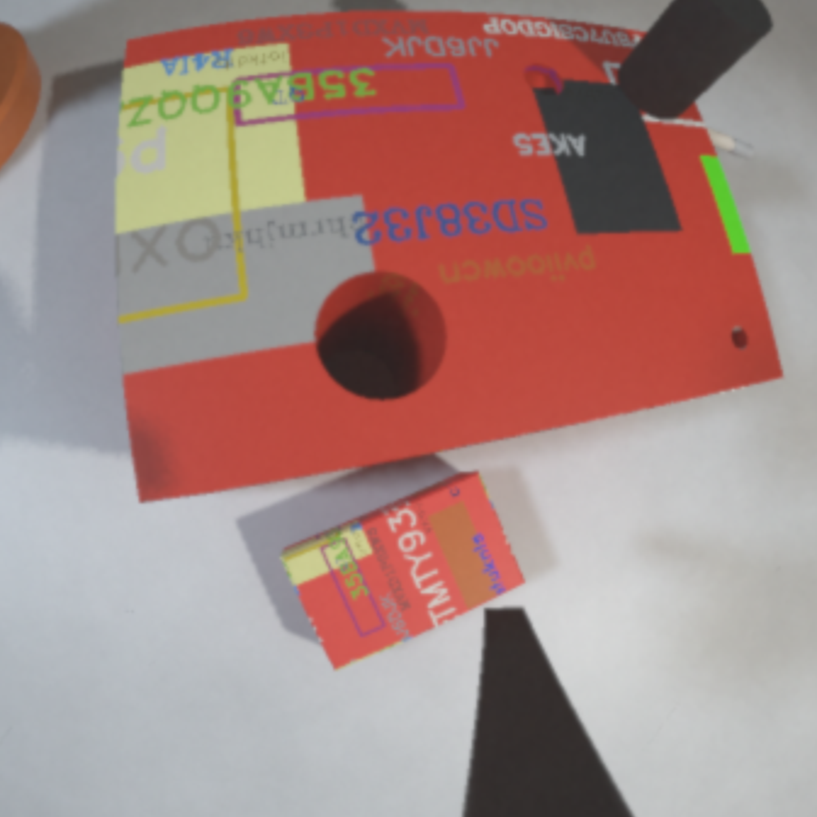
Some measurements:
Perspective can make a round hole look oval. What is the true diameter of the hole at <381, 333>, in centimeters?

3

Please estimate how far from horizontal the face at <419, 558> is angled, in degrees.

0

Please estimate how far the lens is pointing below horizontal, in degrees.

78

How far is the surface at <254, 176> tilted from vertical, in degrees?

90

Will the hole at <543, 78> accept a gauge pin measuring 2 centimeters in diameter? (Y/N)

N

